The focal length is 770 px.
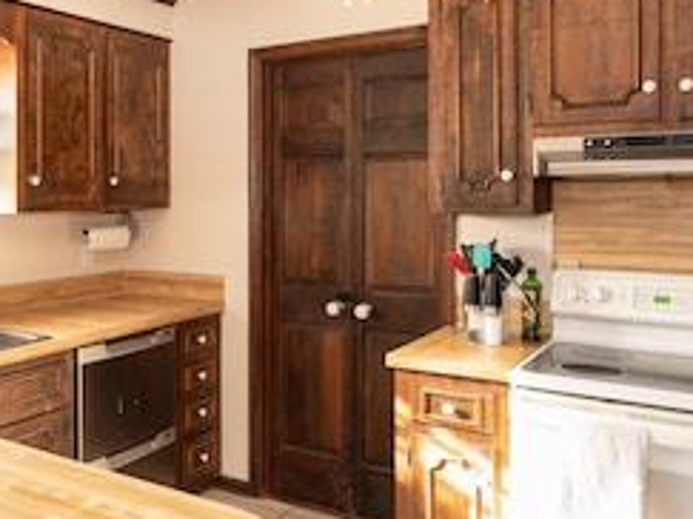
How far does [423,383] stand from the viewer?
105 inches

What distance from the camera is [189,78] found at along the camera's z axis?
3.78 m

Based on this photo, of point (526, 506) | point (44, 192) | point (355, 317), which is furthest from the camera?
point (355, 317)

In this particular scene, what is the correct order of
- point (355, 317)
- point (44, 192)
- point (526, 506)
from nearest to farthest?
point (526, 506), point (44, 192), point (355, 317)

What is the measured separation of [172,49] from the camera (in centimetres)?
380

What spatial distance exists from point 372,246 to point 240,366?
0.88m

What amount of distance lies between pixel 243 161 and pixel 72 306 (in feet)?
3.56

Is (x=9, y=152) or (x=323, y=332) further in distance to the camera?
(x=323, y=332)

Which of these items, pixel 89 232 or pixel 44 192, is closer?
pixel 44 192

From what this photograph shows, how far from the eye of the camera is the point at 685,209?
2.89m

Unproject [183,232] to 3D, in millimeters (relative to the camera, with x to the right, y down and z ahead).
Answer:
(-855, -141, 3853)

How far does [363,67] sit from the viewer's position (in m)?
3.48

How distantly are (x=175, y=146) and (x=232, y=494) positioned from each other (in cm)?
176

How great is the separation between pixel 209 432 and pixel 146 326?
2.60 feet

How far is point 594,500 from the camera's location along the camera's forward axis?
2362 millimetres

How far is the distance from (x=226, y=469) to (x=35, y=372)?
1.44 meters

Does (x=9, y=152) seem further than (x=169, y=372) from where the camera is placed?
No

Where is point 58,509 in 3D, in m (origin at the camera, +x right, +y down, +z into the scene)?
(-0.51, 0.44, 1.31)

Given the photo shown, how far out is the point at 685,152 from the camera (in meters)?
2.56

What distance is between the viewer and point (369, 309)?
3.52 meters

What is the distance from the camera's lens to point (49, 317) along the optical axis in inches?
125

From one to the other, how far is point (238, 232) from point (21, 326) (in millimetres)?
1171

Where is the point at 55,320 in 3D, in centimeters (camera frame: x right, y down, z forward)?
(-125, 26, 311)
